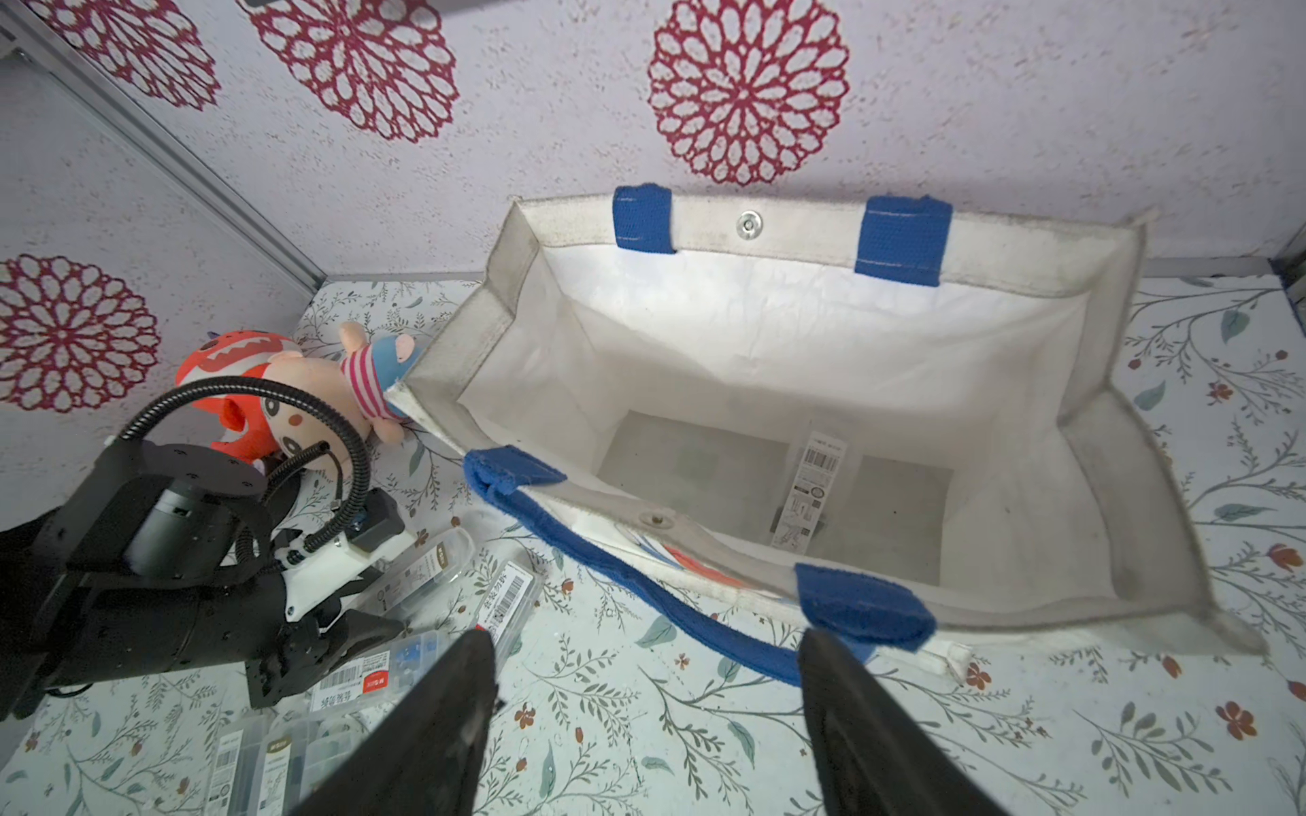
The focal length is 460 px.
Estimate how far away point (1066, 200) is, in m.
0.407
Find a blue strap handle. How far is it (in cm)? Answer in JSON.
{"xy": [845, 604], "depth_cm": 14.1}
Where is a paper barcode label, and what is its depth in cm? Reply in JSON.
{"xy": [823, 454], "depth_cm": 31.3}
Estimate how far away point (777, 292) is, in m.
0.264
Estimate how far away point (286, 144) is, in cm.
56.5
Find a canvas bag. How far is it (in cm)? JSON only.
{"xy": [655, 335], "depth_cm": 32.0}
